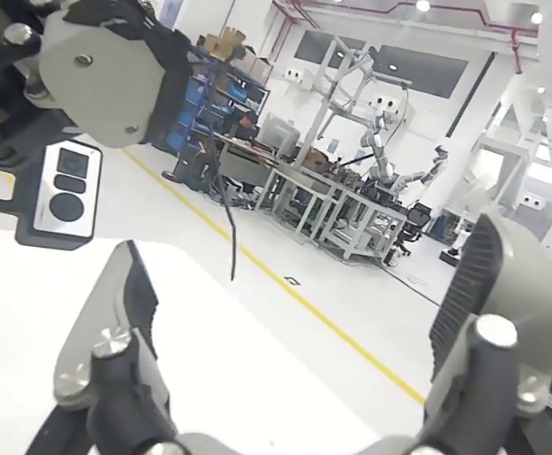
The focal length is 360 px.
Distance (the surface at (x=256, y=425), the surface at (x=20, y=442)) (centimeters): 24.8
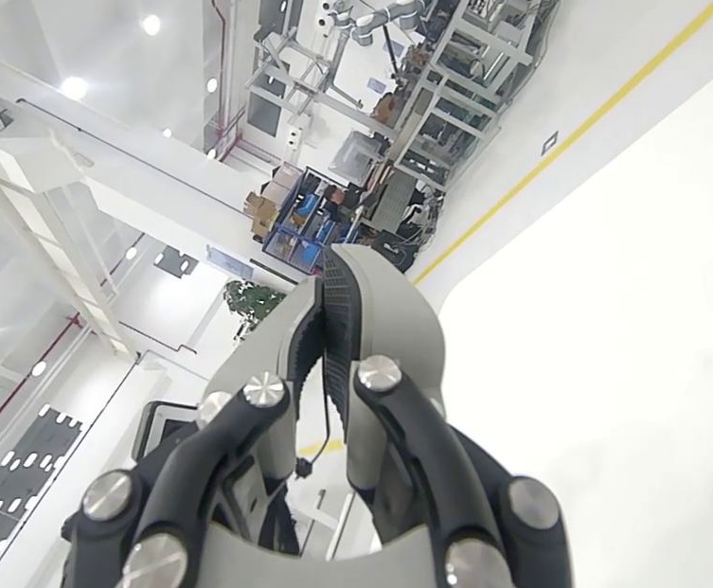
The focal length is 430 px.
Distance (the surface at (x=670, y=24), the surface at (x=668, y=197)) (centimeters): 228.9
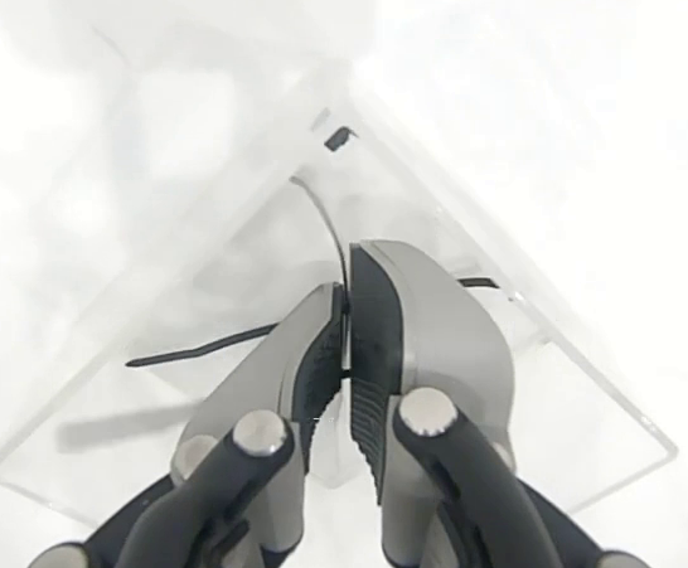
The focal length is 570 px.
Distance (the surface at (x=529, y=383), the surface at (x=61, y=414)) (centimeters): 12.6
